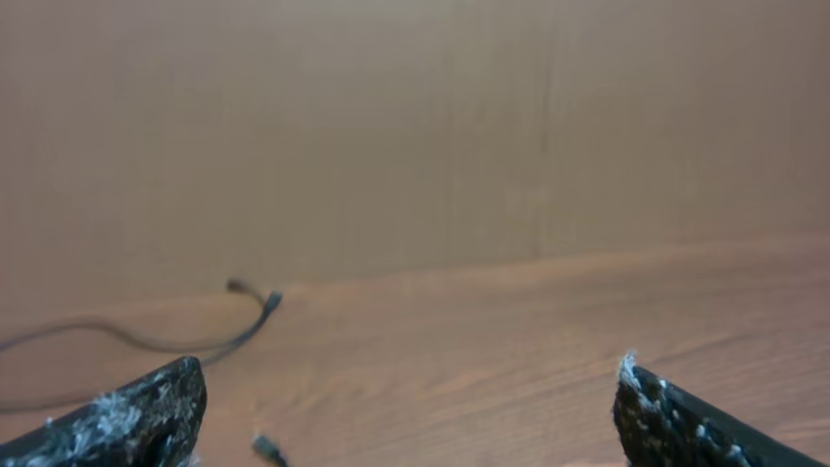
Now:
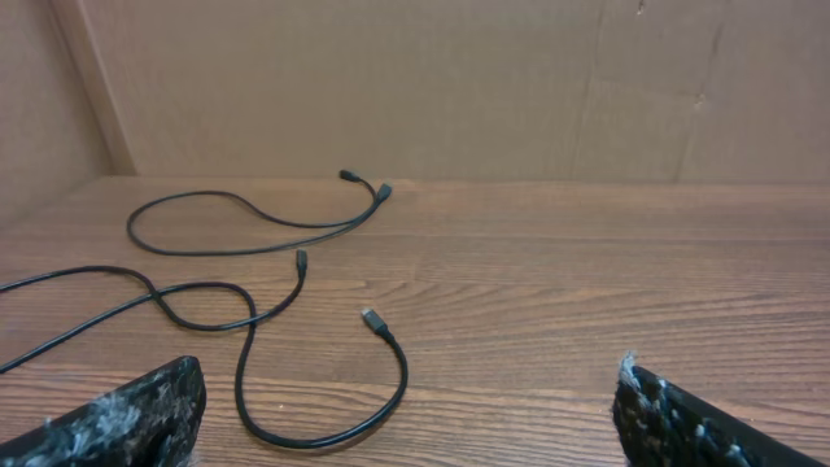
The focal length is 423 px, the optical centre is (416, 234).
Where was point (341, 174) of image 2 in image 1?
[229, 284]
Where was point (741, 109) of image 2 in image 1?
[572, 194]
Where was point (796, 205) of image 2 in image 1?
[627, 268]
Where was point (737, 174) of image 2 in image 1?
[581, 245]
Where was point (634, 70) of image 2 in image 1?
[485, 170]
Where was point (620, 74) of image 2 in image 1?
[474, 174]
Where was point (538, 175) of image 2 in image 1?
[420, 265]
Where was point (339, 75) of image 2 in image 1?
[217, 192]
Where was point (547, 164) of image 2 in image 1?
[427, 254]
